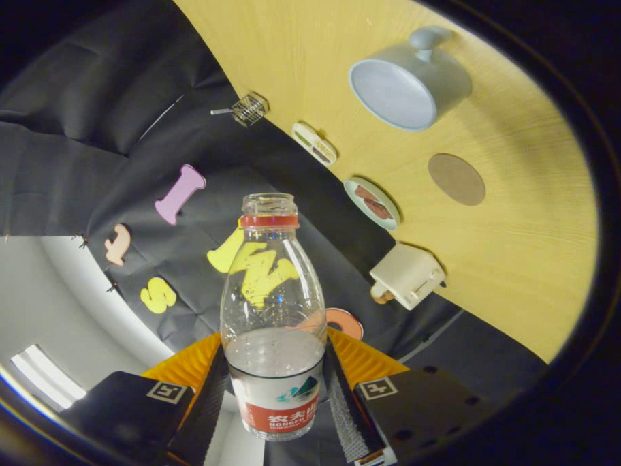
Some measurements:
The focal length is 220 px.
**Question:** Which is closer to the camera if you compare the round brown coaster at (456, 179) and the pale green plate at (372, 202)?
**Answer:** the round brown coaster

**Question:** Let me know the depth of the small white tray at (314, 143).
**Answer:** 577mm

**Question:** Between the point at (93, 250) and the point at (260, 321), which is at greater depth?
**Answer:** the point at (93, 250)

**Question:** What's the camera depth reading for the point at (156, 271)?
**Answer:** 923mm

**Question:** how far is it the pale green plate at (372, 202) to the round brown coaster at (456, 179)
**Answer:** 328mm

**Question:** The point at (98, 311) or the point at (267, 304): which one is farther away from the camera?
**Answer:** the point at (98, 311)

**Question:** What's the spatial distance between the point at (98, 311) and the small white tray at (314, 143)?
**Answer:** 1950mm

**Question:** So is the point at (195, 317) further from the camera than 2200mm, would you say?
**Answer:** no

